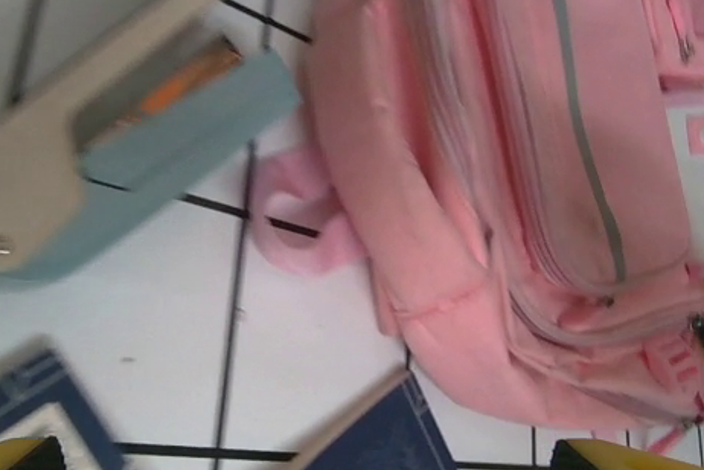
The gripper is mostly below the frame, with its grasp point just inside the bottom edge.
What's the forward offset of the student bag at (544, 151) from the fingertips along the tool axis? Spell it out.
=> twenty-two centimetres
Would you need to slide right to line up with the student bag at (544, 151)? Reply YES or NO.
=> YES
